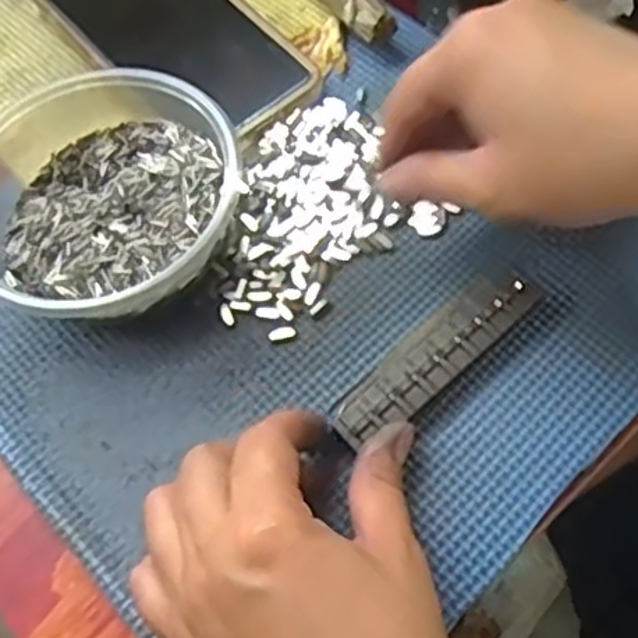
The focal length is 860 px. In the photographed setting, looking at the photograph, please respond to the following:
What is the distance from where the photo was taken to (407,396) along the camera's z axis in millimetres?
322

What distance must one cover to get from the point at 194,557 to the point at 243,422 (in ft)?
0.256

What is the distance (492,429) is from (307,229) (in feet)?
0.386

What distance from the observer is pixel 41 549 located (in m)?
0.333

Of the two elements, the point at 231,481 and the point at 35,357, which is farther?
the point at 35,357

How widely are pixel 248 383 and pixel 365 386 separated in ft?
0.162

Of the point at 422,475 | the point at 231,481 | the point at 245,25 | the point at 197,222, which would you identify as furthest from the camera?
the point at 245,25

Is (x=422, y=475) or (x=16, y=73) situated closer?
(x=422, y=475)

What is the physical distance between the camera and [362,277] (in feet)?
1.181

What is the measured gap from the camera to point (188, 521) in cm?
27.6

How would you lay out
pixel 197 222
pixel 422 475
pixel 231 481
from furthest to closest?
pixel 197 222 > pixel 422 475 > pixel 231 481

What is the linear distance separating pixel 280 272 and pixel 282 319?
2.3cm

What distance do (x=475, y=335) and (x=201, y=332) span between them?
112mm

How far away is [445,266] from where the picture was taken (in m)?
0.357

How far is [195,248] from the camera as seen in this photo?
1.129 ft

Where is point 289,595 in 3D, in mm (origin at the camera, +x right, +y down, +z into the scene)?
(-8, 78, 243)

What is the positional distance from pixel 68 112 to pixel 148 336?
10.3cm

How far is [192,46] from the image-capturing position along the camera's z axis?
16.66 inches

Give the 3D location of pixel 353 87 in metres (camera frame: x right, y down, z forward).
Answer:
(0.016, -0.111, 0.408)

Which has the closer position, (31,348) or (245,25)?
(31,348)

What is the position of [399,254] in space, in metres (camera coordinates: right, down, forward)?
(0.034, -0.028, 0.363)

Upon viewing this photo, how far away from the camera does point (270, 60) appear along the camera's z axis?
1.345 feet

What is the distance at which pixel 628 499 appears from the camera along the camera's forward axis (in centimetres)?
46.6
